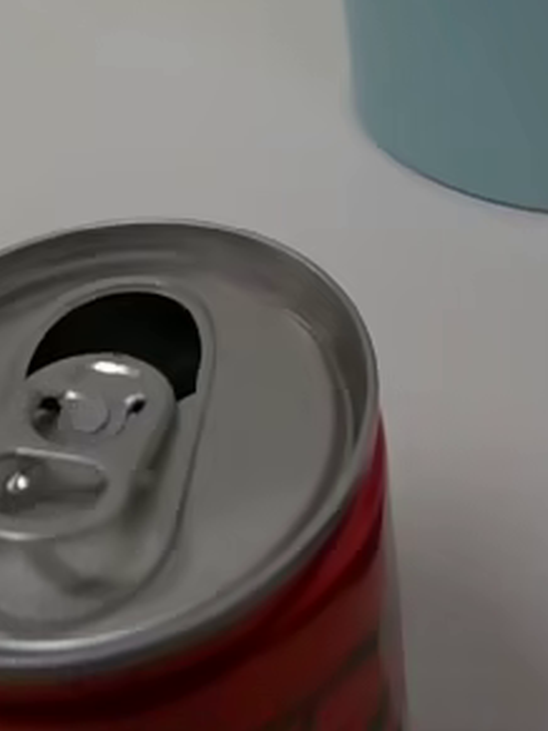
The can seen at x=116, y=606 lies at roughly 75 mm from the camera.
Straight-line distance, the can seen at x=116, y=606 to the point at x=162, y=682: 6 mm.
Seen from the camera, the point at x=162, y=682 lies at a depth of 75 mm.
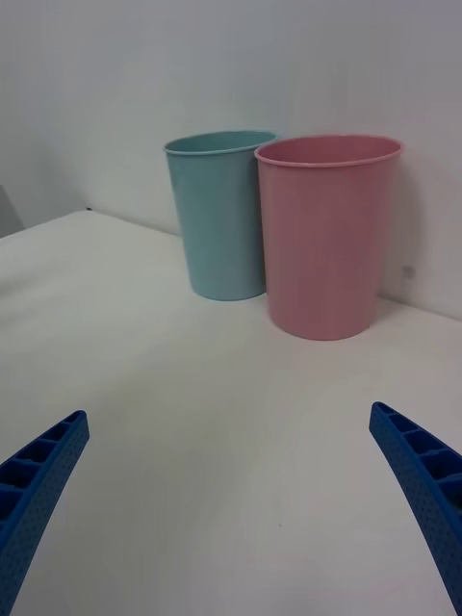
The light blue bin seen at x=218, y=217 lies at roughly 513 mm from the camera.
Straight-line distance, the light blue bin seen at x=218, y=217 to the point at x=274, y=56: 231 mm.
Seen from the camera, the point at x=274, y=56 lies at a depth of 507 mm.
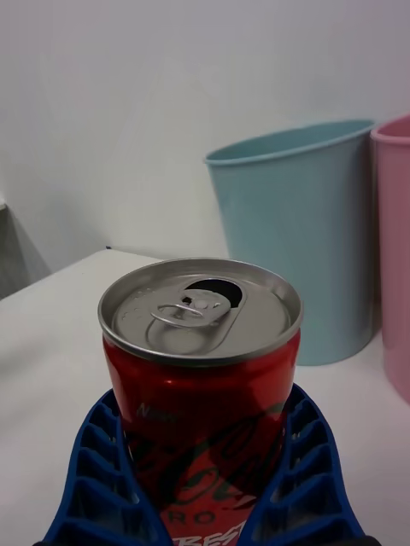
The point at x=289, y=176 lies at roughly 259 mm from the camera.
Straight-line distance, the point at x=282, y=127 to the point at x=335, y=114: 66 mm.
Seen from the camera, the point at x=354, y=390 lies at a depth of 313 mm.
